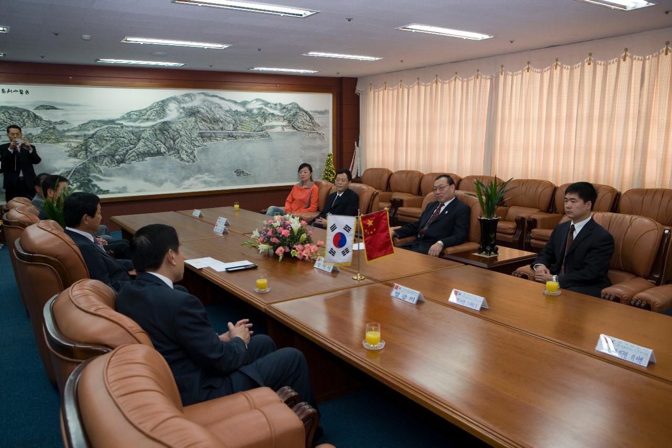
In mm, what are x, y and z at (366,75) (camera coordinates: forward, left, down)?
(9727, -603, -2958)

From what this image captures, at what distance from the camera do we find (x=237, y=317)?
425 cm

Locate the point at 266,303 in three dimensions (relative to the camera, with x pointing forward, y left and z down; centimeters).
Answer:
(259, 37, 42)

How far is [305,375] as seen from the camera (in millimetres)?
2342

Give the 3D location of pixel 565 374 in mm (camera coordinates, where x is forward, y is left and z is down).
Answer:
(1770, -833, 546)

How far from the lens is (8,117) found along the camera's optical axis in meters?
7.23

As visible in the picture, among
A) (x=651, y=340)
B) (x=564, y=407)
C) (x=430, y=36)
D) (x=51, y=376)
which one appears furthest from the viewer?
(x=430, y=36)

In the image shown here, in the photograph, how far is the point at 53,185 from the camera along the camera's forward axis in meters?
4.59

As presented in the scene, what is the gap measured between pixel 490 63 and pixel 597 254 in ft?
16.6

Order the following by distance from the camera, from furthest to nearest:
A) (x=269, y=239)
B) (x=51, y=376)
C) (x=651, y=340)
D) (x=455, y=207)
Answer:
(x=455, y=207) > (x=269, y=239) > (x=51, y=376) > (x=651, y=340)

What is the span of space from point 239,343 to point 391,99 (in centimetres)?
786

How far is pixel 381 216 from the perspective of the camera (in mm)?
2916

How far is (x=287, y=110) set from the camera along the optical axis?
9.50 meters

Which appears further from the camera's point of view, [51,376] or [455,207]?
[455,207]

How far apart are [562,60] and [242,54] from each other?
436cm

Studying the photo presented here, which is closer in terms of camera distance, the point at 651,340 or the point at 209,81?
the point at 651,340

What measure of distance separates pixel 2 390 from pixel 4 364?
42 centimetres

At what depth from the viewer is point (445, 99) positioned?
832 cm

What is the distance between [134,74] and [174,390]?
7.89 meters

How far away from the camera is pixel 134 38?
18.4 feet

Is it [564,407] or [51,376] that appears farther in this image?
[51,376]

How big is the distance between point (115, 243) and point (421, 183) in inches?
205

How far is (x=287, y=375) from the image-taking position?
7.46 ft
